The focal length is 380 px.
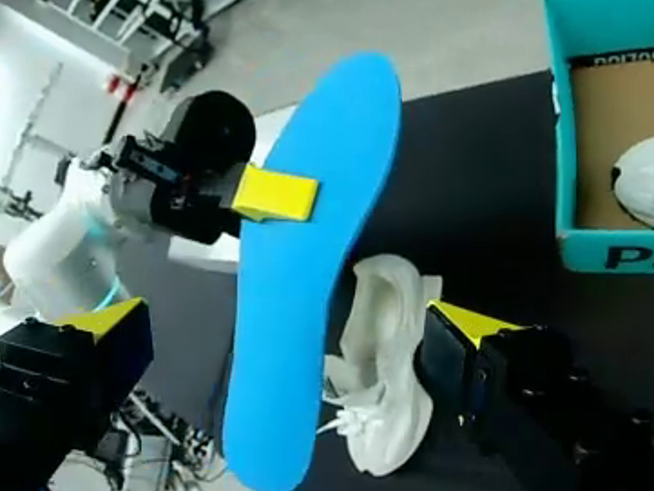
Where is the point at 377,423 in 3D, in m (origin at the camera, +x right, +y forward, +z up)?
(0.063, 0.420, -0.213)

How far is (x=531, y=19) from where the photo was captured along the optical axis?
4.119 feet

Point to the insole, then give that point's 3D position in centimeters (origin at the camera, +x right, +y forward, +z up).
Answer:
(305, 270), at (-1.0, 18.5, -1.2)

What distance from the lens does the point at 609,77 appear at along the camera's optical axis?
1.252 ft

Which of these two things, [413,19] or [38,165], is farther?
[38,165]

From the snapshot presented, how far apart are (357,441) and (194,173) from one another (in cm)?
37.8

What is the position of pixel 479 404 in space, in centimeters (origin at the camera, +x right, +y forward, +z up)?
(3.7, 8.2, -4.0)

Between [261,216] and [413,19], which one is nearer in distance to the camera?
[261,216]

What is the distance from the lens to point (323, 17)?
2.201m

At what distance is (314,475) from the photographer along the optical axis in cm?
52.5

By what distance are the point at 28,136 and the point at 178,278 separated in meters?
3.467

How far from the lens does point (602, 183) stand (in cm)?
37.9

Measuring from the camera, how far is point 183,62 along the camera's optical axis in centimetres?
332.9

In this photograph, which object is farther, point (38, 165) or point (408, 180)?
point (38, 165)

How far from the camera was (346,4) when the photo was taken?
207.8cm

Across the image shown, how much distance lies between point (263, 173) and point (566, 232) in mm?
249

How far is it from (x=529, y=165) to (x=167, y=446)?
2.122 m

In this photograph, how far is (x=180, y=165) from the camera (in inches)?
9.30
